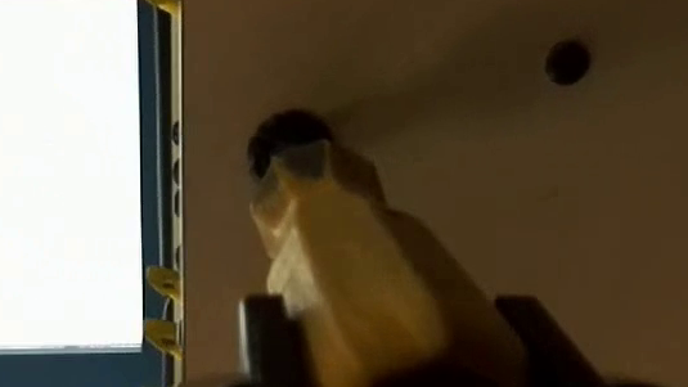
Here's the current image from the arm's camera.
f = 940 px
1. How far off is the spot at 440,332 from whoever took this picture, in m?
0.139
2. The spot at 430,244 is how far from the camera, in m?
0.175
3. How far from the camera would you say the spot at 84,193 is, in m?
3.103
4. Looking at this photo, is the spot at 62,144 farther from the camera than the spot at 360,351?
yes
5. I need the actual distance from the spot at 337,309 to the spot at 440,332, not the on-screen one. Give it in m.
0.018
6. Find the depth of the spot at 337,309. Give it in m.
0.149
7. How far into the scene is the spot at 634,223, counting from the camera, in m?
0.324
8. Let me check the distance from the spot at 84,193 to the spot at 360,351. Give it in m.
3.094
